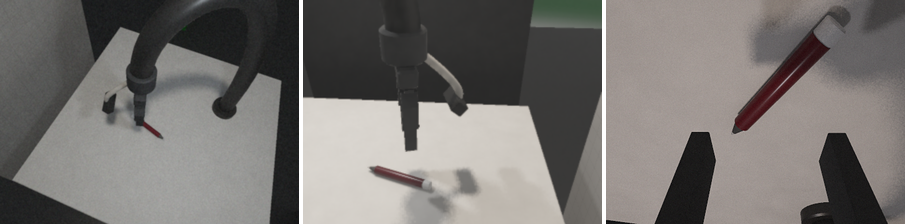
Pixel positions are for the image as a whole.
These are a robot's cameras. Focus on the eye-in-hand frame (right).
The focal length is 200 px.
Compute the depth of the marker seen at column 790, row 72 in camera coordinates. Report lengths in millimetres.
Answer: About 156mm.
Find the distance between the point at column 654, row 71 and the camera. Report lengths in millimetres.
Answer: About 182mm.
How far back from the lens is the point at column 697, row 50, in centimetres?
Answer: About 16.7cm.
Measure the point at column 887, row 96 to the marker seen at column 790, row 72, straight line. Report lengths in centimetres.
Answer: About 10.2cm.
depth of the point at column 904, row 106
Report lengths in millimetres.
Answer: About 195mm.
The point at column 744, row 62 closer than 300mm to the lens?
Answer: Yes.
